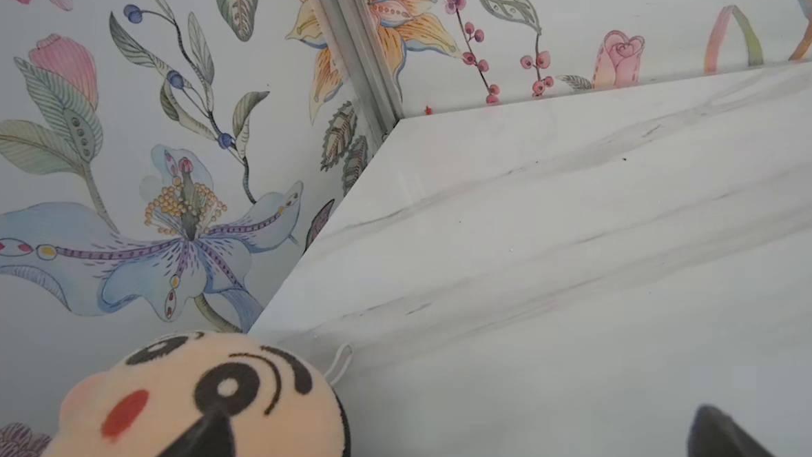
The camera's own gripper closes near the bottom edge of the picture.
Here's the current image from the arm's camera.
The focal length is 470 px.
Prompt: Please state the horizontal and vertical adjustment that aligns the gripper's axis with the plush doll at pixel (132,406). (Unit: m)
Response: left 0.117 metres, then down 0.057 metres

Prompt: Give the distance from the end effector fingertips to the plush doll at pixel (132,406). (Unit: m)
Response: 0.141 metres

